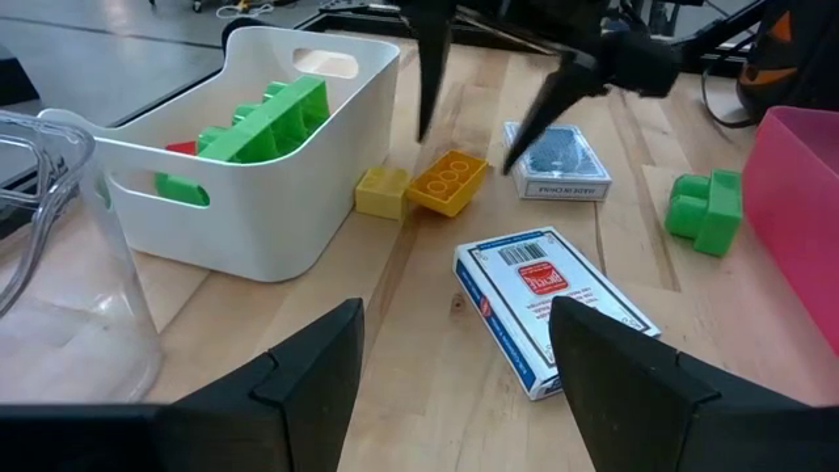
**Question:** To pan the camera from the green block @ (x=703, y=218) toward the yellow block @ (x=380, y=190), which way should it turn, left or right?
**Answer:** left

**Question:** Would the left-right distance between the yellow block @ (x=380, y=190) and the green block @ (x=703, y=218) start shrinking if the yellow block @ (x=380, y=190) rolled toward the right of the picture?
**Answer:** yes

